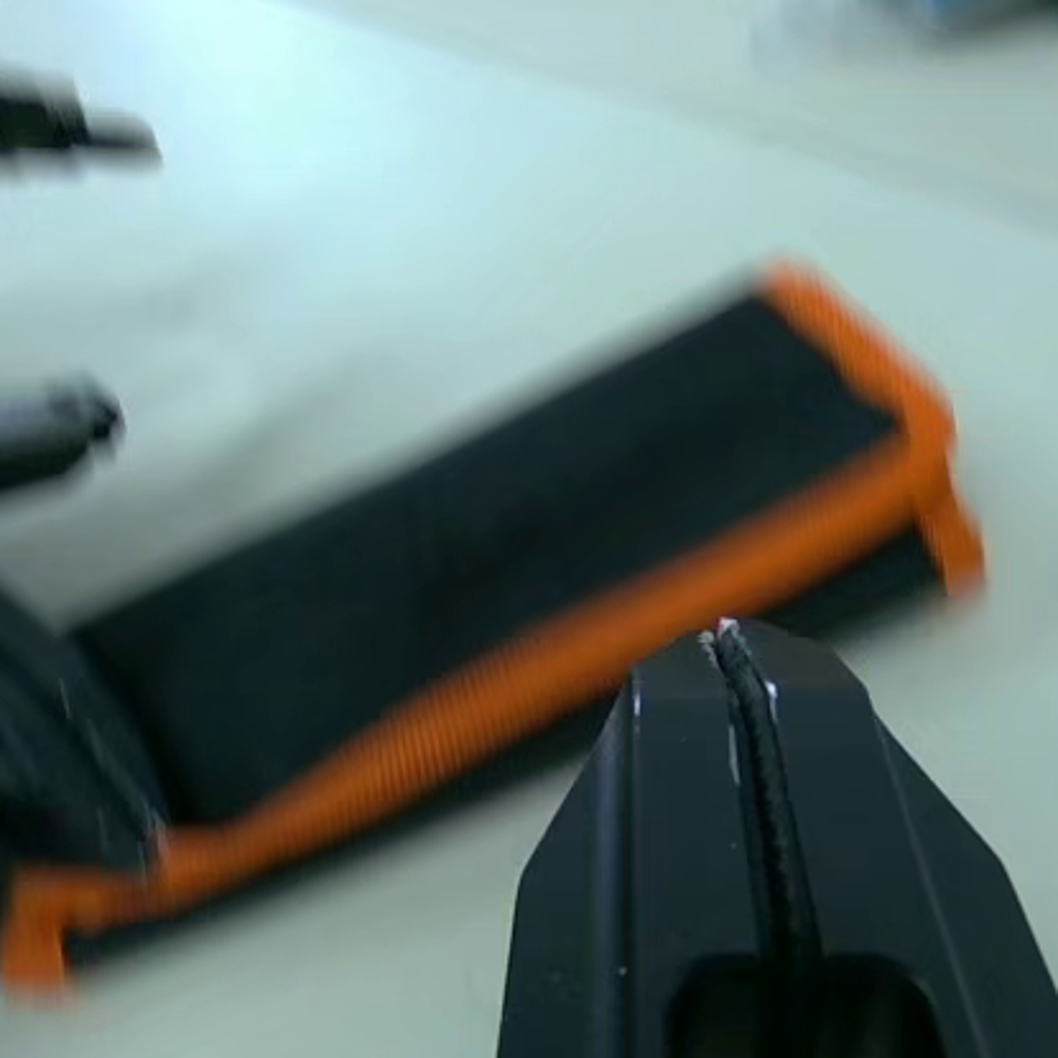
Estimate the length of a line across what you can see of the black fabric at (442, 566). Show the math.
True size ≈ 14.3 cm
Opposite edges: (145, 729), (824, 359)
Apparent size = √((824 - 145)² + (729 - 359)²) = 773 px
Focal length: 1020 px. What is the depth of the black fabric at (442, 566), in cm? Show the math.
Distance from the camera = focal length × true size / apparent size = 1020 × 14.3 / 773 = 18.9 cm
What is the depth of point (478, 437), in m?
0.21
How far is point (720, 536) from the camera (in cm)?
17.4
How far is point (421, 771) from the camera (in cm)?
15.7
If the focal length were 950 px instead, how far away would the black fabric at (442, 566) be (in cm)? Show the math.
Distance from the camera = focal length × true size / apparent size = 950 × 14.3 / 773 = 17.6 cm
